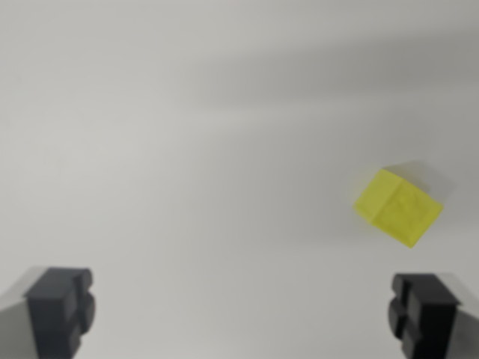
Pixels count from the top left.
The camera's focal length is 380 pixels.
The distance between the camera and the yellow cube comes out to 374 mm.
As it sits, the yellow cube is 56 mm tall.
